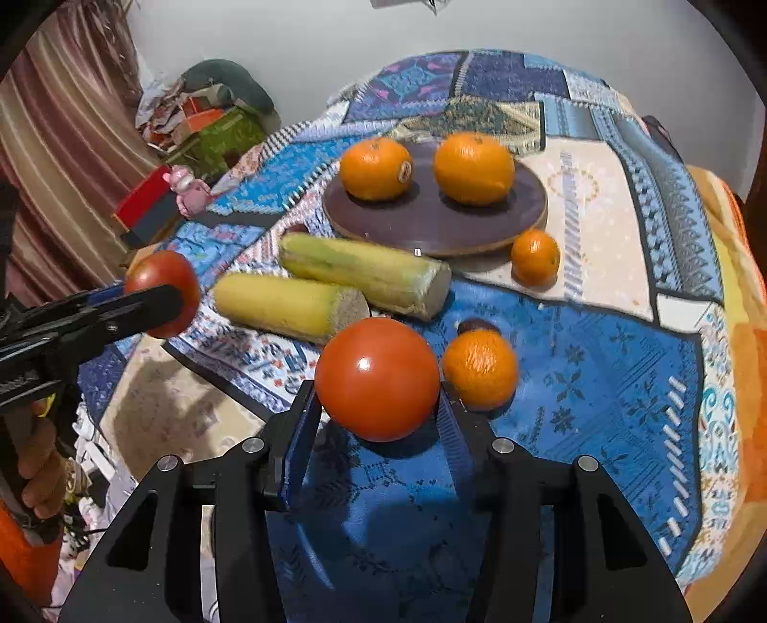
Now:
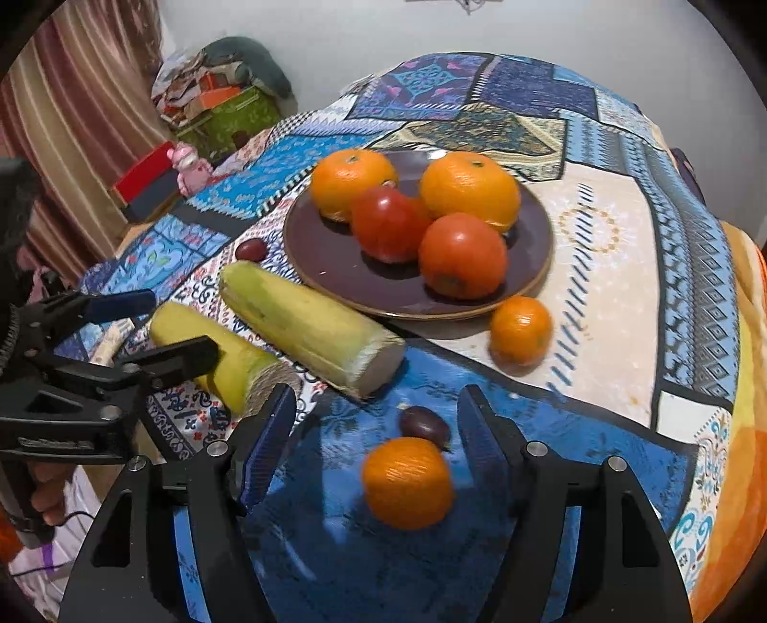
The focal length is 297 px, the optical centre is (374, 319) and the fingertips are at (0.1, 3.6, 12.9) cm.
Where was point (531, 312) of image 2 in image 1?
[543, 239]
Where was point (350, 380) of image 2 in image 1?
[419, 298]
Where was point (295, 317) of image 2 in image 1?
[361, 259]
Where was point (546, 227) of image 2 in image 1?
[538, 186]
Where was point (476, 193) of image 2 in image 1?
[481, 161]
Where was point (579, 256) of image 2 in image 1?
[568, 206]
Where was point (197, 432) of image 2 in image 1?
[277, 379]
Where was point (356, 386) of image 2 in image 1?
[424, 302]
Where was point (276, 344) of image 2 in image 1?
[345, 286]
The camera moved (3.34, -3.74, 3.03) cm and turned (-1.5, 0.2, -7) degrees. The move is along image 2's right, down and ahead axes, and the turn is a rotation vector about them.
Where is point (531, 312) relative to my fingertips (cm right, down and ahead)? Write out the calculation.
Same point in image 1: (543, 239)
Lens distortion: too large to triangulate
Depth ≈ 12.5 cm
Right of the camera ≈ 7.3 cm
Down from the camera ≈ -0.3 cm
Offset = (right, down, depth) − fingertips = (7.3, -0.3, 12.5) − (0.1, 3.6, 12.9) = (7.2, -3.9, -0.4) cm
Between the fingers? no
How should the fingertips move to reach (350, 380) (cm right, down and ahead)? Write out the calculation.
Same point in image 1: (419, 298)
Lens distortion: small
Corrected for the turn = (419, 298) rotated by (1.5, -0.2, 7) degrees = (421, 296)
Disparity in y = 296 − 380 = -84 px
Pixels from centre = 296 − 319 = -23 px
Depth = (focal length × move down − pixels from centre × move ahead) ÷ disparity = (297 × (-3.74) − (-23) × 3.03) ÷ (-84) = (-1110.78 − (-69.69)) ÷ (-84) = -1041.09 ÷ (-84) = 12.4 cm
Right of the camera = (x − centre x) × depth ÷ focal length = (350 − 374) × 12.4 ÷ 297 = -1.0 cm
Down from the camera = (y − centre y) × depth ÷ focal length = (380 − 319) × 12.4 ÷ 297 = 2.5 cm
Offset = (right, down, depth) − fingertips = (-1.0, 2.5, 12.4) − (0.1, 3.6, 12.9) = (-1.1, -1.1, -0.5) cm
Between the fingers? maybe
